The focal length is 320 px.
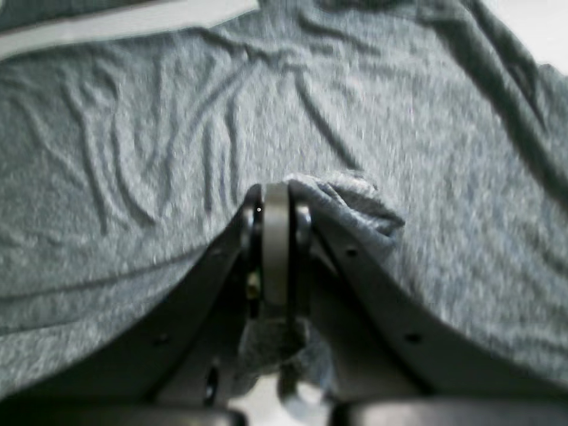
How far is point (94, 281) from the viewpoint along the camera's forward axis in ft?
0.80

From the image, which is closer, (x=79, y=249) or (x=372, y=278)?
(x=372, y=278)

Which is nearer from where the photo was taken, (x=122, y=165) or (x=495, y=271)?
(x=495, y=271)

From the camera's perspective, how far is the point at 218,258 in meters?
0.08

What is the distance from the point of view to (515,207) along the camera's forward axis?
21.9 centimetres

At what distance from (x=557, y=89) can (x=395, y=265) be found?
0.595 feet

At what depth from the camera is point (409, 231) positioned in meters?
0.23

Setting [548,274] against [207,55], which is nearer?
[548,274]

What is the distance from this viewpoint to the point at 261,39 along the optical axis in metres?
0.32

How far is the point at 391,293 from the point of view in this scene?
6.7 centimetres

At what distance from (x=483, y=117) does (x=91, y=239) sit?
0.32 m

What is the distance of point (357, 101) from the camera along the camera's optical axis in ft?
0.90

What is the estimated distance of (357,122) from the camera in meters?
0.27

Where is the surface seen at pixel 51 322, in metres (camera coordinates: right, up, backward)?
(-0.173, -0.081, -0.239)

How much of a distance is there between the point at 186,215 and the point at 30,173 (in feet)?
0.57

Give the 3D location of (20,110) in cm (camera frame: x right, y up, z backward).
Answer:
(-27.6, 10.7, -33.6)

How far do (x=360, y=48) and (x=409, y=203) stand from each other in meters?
0.16

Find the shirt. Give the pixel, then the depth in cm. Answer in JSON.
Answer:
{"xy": [81, 148], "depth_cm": 30.3}
